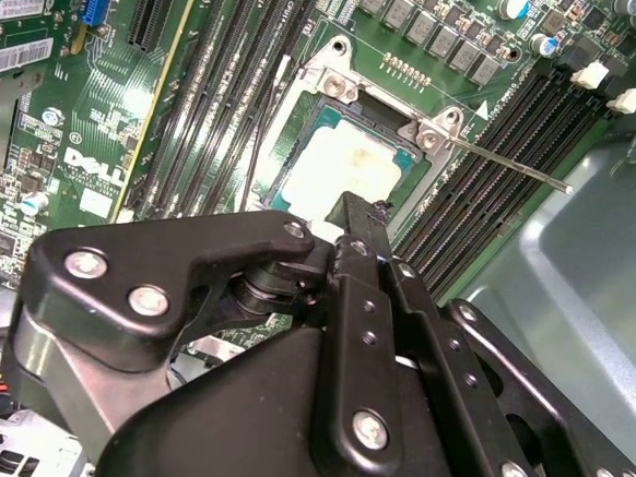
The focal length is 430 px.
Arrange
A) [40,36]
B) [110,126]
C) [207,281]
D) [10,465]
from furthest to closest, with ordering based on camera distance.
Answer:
[10,465] > [110,126] > [40,36] > [207,281]

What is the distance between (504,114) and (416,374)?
136 mm

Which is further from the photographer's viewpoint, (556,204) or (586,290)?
(556,204)

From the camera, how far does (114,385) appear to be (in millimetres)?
63

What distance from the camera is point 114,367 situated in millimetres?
65

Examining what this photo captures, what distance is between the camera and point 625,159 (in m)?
0.177

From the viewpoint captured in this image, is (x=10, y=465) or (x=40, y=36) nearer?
(x=40, y=36)

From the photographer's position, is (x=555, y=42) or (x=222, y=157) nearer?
(x=555, y=42)

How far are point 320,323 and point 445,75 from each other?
125 mm

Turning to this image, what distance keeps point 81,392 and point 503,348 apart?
9.5 centimetres

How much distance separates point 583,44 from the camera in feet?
0.539

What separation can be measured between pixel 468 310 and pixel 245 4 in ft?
0.441

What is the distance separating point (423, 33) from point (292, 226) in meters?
0.100

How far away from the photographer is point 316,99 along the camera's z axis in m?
0.180

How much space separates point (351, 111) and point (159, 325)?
13.8cm

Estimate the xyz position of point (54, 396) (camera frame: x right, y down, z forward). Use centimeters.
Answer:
(-4.1, 2.4, 6.6)

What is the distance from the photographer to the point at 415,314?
102 millimetres

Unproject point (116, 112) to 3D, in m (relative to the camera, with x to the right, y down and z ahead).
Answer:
(-0.085, -0.053, 0.184)

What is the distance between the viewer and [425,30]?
0.527 feet

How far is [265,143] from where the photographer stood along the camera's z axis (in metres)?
0.189

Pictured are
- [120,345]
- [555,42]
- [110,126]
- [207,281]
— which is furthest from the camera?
[110,126]

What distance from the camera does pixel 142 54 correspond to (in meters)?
0.172

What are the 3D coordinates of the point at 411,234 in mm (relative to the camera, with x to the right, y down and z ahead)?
(46, -2, 212)
